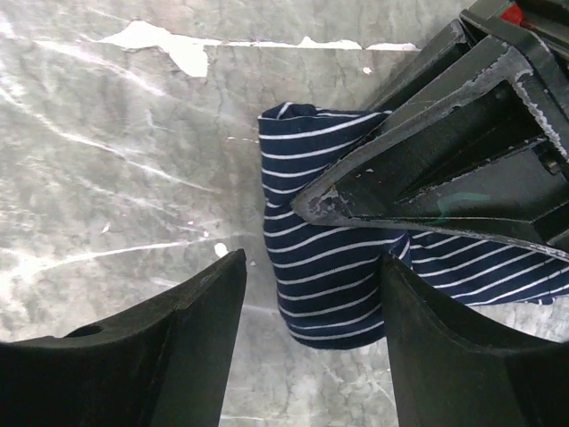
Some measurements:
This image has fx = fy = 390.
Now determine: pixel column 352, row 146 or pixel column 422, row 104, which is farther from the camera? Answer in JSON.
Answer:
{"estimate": "pixel column 352, row 146"}
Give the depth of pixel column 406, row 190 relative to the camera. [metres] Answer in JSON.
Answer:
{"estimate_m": 0.123}
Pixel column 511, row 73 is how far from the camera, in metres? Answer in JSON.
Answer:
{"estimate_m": 0.088}
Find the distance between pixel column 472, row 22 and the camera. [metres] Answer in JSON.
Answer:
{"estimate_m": 0.109}
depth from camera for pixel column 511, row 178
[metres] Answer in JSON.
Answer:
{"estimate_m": 0.112}
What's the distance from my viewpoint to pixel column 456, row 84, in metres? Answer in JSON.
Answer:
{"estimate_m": 0.096}
